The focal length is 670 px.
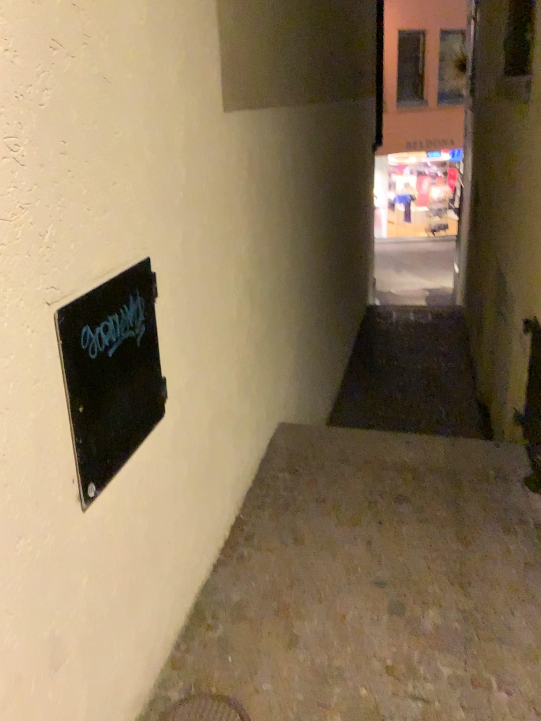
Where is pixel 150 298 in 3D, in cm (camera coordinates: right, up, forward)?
(-35, 18, 197)

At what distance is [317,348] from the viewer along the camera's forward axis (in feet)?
16.0

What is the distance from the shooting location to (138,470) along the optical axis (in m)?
1.99

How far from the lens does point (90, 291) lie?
1.62 metres

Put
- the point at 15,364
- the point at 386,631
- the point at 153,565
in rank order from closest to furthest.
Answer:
the point at 15,364 → the point at 153,565 → the point at 386,631

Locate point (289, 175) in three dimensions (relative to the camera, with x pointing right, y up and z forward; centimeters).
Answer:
(11, 112, 402)

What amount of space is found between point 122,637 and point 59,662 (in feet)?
1.25

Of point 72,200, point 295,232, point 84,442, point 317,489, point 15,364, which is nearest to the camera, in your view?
point 15,364

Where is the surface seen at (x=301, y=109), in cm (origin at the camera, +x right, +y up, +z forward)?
(20, 163, 430)

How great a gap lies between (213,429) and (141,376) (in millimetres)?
746

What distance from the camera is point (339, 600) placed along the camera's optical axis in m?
2.46

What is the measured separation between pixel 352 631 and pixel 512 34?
4.00m

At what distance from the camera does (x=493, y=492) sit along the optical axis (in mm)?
3032

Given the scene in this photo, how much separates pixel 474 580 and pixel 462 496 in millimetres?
571

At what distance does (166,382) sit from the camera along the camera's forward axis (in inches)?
84.3

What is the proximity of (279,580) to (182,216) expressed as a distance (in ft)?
4.58

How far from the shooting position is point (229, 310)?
111 inches

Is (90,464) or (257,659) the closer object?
(90,464)

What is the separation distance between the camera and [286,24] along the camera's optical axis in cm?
382

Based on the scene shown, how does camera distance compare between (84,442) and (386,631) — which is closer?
(84,442)

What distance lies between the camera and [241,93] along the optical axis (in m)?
2.89

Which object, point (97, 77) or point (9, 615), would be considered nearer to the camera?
point (9, 615)

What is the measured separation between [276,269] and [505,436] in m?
1.56
